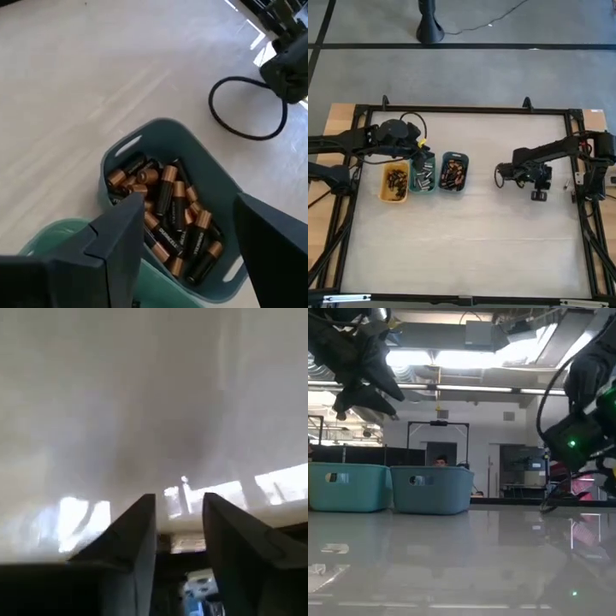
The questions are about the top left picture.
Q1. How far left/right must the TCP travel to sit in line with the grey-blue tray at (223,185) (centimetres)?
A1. The side-to-side move that centers the gripper on the grey-blue tray at (223,185) is 5.4cm right.

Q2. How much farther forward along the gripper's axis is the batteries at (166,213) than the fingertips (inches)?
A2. In the gripper's forward direction, the gap from the tips to the batteries at (166,213) measures 5.1in.

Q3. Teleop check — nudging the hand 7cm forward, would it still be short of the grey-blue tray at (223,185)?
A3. yep

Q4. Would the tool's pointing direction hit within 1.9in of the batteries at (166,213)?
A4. nope

